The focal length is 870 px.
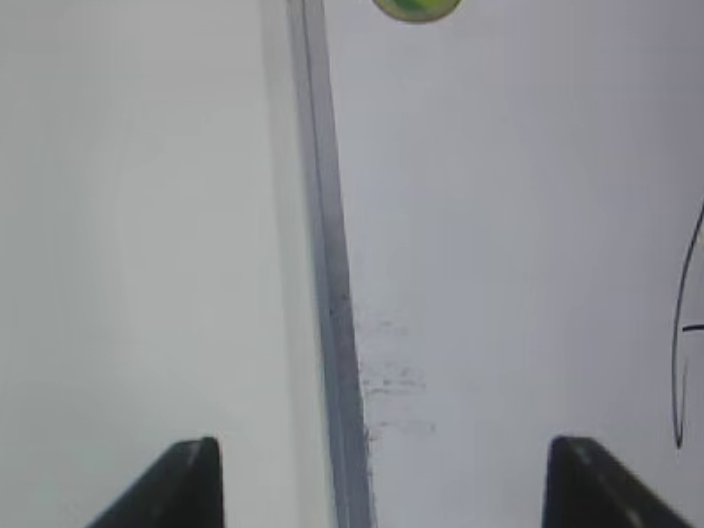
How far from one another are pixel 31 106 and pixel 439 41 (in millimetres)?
207

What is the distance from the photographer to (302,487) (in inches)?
16.01

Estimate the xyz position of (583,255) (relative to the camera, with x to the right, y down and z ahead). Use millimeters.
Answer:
(115, -4, 432)

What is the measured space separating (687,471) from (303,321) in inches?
7.65

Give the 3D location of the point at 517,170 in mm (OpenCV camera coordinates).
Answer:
(83, -47, 439)

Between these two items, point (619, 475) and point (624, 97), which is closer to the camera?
point (619, 475)

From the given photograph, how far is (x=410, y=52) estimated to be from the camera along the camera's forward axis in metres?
0.449

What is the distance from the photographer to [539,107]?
44.7 centimetres

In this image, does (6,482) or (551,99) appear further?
(551,99)

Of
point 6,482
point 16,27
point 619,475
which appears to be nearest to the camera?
point 619,475

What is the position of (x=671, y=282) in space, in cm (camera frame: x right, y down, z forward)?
(15.8, 0.9, 43.1)

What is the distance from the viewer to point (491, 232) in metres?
0.431

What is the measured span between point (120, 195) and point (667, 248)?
272mm

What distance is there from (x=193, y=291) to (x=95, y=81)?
0.118 m

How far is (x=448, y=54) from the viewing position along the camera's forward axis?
45.0 centimetres

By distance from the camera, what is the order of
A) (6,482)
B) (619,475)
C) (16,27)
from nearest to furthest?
(619,475), (6,482), (16,27)

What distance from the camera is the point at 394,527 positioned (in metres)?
0.397

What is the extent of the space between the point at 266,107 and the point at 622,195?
0.186 m

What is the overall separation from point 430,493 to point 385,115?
0.185 metres

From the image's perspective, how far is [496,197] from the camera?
0.435m

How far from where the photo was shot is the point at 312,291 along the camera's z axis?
0.426 metres

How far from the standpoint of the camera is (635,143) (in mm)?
447

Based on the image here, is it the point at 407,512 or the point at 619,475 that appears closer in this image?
the point at 619,475
